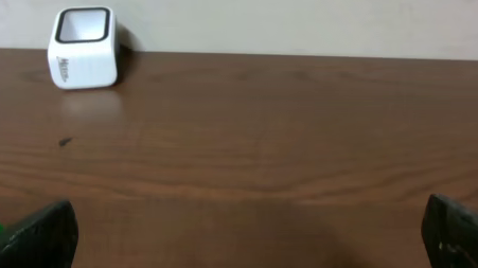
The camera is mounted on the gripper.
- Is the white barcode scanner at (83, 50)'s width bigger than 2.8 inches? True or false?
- True
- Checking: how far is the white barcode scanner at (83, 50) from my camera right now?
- The depth is 47 centimetres.
